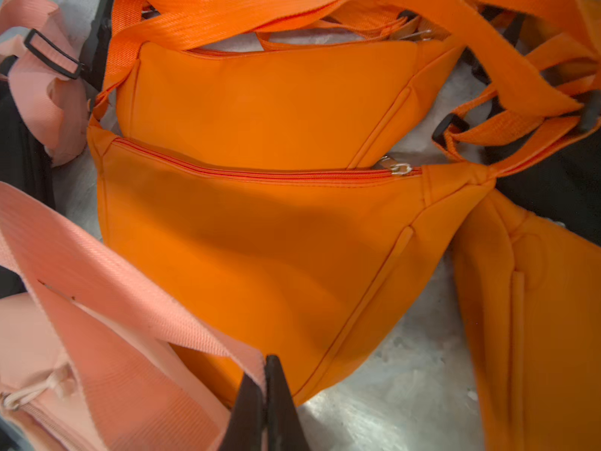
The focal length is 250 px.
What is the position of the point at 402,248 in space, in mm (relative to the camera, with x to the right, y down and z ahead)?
(61, 13, 164)

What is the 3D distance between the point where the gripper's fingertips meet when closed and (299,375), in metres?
0.089

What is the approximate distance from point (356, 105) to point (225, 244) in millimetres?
139

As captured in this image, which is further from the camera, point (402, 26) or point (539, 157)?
point (402, 26)

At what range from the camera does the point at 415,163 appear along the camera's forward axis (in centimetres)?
19.7

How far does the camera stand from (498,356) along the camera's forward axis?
15.2cm

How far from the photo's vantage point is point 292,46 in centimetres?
21.9

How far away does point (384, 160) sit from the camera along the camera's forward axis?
0.633 feet

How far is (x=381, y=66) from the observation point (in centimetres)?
19.1

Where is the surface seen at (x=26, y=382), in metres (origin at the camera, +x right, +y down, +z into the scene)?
(-0.248, 0.133, 0.199)

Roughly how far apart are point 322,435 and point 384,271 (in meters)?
0.119

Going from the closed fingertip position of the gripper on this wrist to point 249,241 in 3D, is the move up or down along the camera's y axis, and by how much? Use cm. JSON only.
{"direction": "up", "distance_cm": 4.0}

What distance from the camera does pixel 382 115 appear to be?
18.9 centimetres

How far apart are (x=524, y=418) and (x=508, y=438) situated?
0.014 metres

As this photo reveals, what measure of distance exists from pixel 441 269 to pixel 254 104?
7.38 inches

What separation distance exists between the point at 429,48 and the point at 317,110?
0.081 metres

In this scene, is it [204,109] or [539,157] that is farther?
[204,109]

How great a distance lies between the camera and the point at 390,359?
7.16 inches

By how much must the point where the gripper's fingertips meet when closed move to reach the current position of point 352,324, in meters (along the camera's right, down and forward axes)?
(0.044, 0.009, 0.075)

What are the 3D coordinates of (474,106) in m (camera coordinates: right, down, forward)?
(0.116, -0.075, 0.187)

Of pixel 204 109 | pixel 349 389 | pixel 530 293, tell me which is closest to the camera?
pixel 530 293

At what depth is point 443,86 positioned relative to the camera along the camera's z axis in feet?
0.662

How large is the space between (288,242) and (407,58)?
0.147 metres

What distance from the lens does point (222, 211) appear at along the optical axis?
0.194 metres

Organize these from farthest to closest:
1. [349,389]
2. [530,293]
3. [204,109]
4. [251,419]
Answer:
[204,109] → [349,389] → [530,293] → [251,419]

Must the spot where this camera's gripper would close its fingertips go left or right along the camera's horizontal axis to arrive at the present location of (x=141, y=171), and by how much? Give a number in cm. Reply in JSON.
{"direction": "left", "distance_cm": 13.7}

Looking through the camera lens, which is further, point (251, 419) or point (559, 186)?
point (559, 186)
